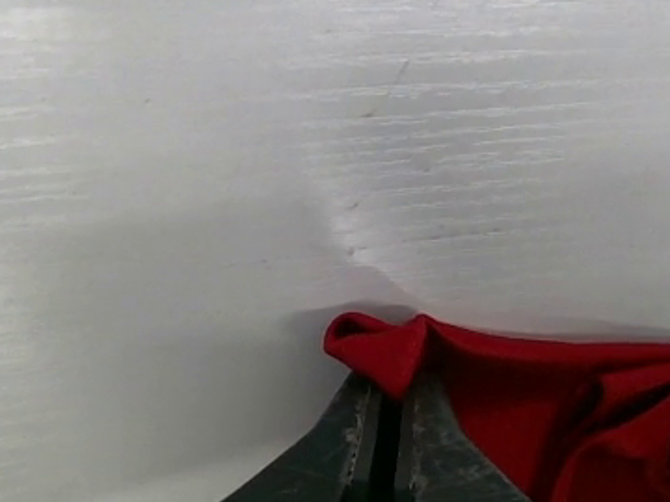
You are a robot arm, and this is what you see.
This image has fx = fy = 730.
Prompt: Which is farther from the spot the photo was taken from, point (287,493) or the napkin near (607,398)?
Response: I'd go with the napkin near (607,398).

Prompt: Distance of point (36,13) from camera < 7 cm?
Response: No.

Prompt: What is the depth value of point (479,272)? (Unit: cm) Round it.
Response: Its depth is about 15 cm.

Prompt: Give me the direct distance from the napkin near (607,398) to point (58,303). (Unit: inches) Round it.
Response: Just about 5 in.

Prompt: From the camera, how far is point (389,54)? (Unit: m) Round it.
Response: Looks like 0.13 m.

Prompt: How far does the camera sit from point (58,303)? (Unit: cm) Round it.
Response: Roughly 13 cm from the viewpoint.

